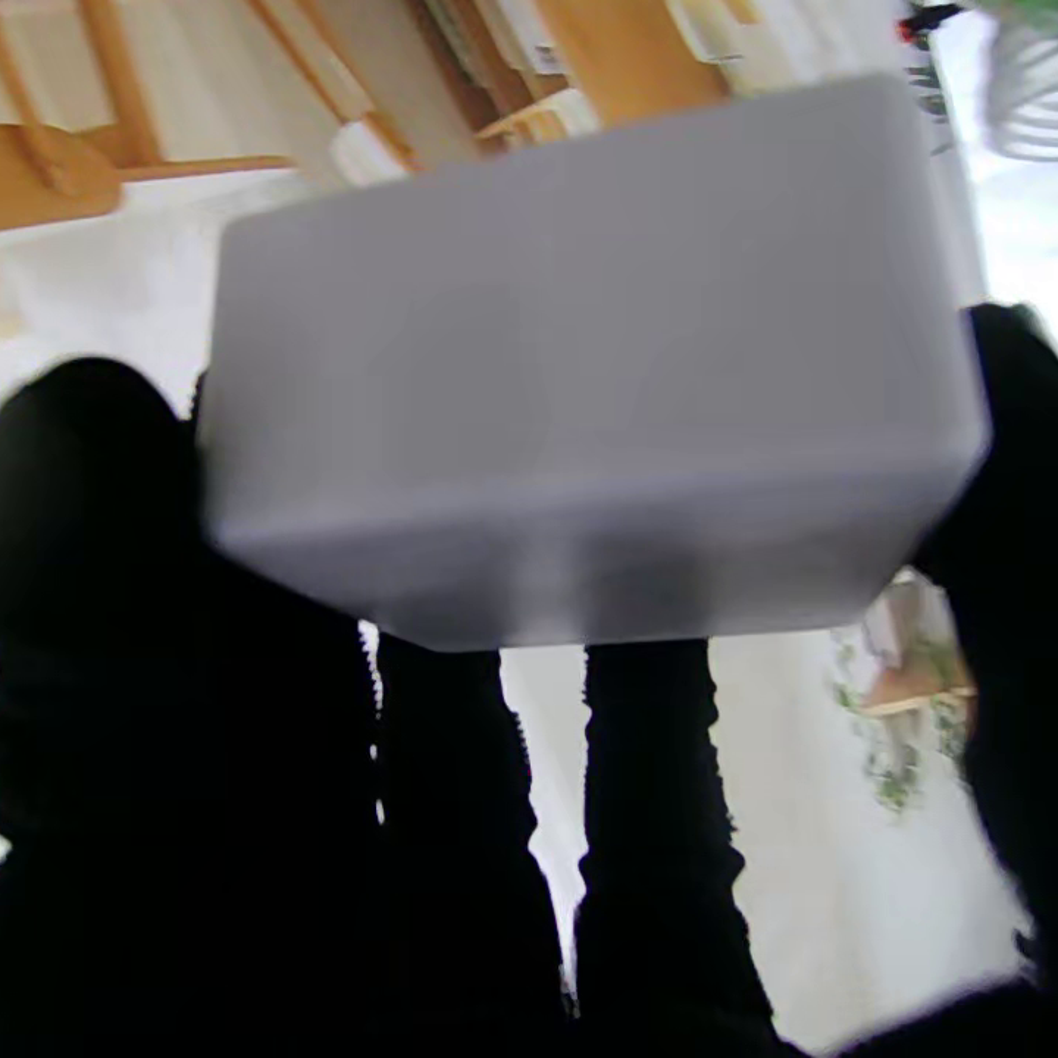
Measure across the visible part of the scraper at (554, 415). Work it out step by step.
Real size: about 6.1 cm
Edge pixels: (204, 496), (967, 321)
Size in the image = sqrt((967 - 204)^2 + (496 - 321)^2) = 783 px
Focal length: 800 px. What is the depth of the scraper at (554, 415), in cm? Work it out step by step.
Depth = focal length * real size / size in the image = 800 * 6.1 / 783 = 6.2 cm
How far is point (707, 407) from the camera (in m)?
0.058
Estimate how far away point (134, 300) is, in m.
0.383
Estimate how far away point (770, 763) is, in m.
0.557
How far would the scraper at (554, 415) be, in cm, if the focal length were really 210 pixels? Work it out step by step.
Depth = focal length * real size / size in the image = 210 * 6.1 / 783 = 1.6 cm
